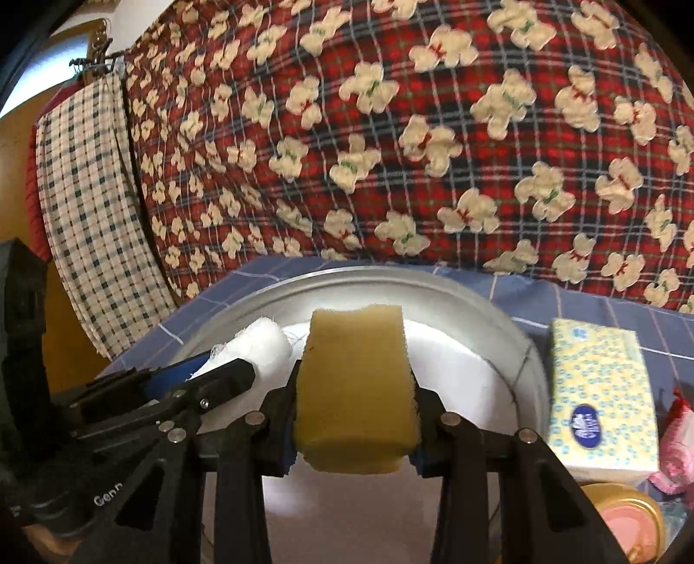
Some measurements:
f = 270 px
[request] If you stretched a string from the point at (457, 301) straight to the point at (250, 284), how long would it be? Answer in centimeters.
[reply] Just about 33.5 cm.
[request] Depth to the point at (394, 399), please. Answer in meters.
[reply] It's 0.080 m away.
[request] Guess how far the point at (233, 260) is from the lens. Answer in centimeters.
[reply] 62.0 cm from the camera.
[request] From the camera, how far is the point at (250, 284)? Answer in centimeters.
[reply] Depth: 42.5 cm.
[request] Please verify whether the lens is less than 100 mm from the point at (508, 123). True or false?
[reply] False
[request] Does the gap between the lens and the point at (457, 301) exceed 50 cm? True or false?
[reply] False
